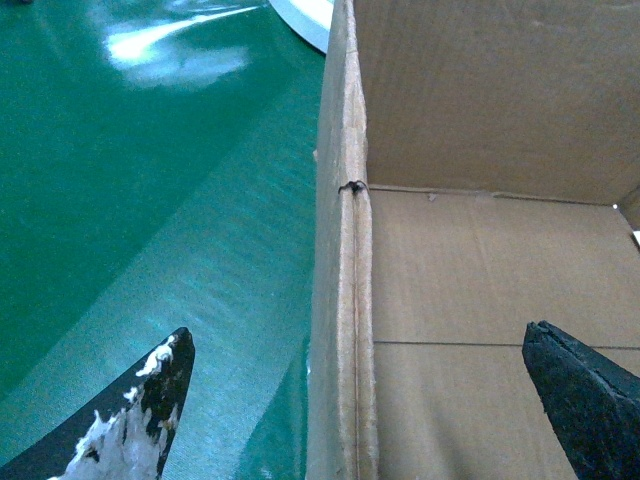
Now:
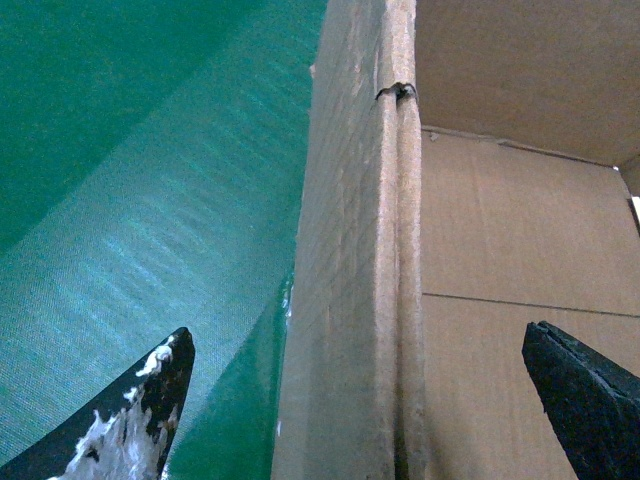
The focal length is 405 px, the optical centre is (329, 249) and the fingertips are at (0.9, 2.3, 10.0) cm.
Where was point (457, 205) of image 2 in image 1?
[460, 257]
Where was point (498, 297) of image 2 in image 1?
[510, 341]
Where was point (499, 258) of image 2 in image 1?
[507, 303]
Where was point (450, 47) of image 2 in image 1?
[430, 123]
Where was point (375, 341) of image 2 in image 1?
[338, 371]
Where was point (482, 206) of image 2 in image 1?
[484, 255]
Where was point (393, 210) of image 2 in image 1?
[351, 275]
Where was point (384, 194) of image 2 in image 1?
[343, 264]
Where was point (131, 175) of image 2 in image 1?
[167, 258]
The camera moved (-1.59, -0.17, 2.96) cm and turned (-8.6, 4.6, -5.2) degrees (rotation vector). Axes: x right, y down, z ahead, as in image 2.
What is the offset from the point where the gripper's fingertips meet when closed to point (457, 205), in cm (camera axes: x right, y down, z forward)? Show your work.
Match in image 1: (460, 257)
Lens distortion: small
Corrected for the turn = (460, 257) rotated by (8.6, -4.6, 5.2) degrees = (427, 207)
Disparity in x = 427 − 457 = -30 px
Pixels from centre = 427 − 329 = 98 px
Depth = (focal length × move right − pixels from centre × move ahead) / disparity = (405 × (-1.59) − 98 × 2.96) / (-30) = (-643.95 − 290.08) / (-30) = -934.03 / (-30) = 31.1 cm
Right of the camera = (x − centre x) × depth / focal length = (457 − 329) × 31.1 / 405 = 9.8 cm
Down from the camera = (y − centre y) × depth / focal length = (205 − 249) × 31.1 / 405 = -3.4 cm
Offset = (right, down, depth) − fingertips = (9.8, -3.4, 31.1) − (0.9, 2.3, 10.0) = (8.9, -5.7, 21.1) cm
Would the fingertips close on that exact spot? no
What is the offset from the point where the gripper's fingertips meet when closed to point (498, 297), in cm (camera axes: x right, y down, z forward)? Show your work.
Match in image 1: (510, 341)
Lens distortion: small
Corrected for the turn = (510, 341) rotated by (8.6, -4.6, 5.2) degrees = (463, 291)
Disparity in x = 463 − 498 = -35 px
Pixels from centre = 463 − 329 = 134 px
Depth = (focal length × move right − pixels from centre × move ahead) / disparity = (405 × (-1.59) − 134 × 2.96) / (-35) = (-643.95 − 396.64) / (-35) = -1040.59 / (-35) = 29.7 cm
Right of the camera = (x − centre x) × depth / focal length = (498 − 329) × 29.7 / 405 = 12.4 cm
Down from the camera = (y − centre y) × depth / focal length = (297 − 249) × 29.7 / 405 = 3.5 cm
Offset = (right, down, depth) − fingertips = (12.4, 3.5, 29.7) − (0.9, 2.3, 10.0) = (11.5, 1.2, 19.7) cm
Would the fingertips close on that exact spot? no
